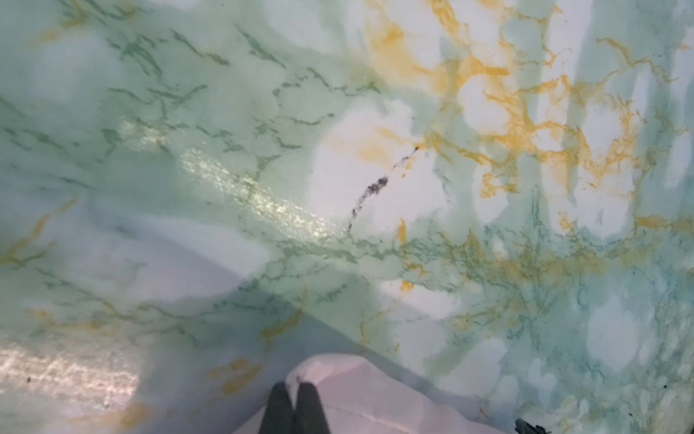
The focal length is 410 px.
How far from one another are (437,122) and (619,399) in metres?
0.289

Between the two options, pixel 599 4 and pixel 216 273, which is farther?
pixel 599 4

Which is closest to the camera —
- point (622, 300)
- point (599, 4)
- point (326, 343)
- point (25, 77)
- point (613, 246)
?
point (25, 77)

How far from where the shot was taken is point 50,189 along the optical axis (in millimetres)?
81

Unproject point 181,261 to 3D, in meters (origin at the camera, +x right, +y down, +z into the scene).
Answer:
(-0.045, 0.011, 0.106)

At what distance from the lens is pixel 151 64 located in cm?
8.5

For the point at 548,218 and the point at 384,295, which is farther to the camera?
the point at 548,218

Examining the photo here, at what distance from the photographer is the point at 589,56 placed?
18.2cm

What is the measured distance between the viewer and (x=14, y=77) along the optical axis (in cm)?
7.1

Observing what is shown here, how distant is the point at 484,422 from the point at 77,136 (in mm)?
226

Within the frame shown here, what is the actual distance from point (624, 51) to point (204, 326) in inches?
8.14

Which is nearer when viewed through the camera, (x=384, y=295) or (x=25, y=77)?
(x=25, y=77)

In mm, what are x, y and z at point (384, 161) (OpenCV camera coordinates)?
(12, -17, 136)

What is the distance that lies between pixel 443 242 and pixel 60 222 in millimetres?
130

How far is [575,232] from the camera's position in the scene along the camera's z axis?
0.222 meters

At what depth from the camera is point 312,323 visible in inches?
5.53

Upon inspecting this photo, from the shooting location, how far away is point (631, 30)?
194 mm

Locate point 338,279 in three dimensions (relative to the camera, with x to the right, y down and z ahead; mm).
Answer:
(-4, 19, 141)

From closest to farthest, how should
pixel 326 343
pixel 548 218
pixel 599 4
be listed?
1. pixel 326 343
2. pixel 599 4
3. pixel 548 218

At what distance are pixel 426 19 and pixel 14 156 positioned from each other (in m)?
0.116

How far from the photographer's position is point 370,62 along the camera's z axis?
0.120 meters

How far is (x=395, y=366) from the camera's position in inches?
6.85

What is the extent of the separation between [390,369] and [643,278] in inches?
8.02
